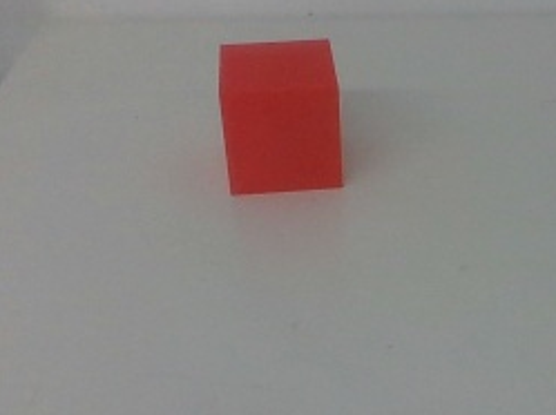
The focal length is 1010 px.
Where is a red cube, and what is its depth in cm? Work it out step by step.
Location: (278, 76)
Edges: (276, 44), (284, 191)
Size in the image = √((284 - 276)² + (191 - 44)²) = 147 px
Actual size ≈ 6.8 cm
Depth = focal length · actual size / size in the image = 1010 · 6.8 / 147 = 46.7 cm
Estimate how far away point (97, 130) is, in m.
0.519
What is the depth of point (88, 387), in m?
0.352
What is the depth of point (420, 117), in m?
0.531
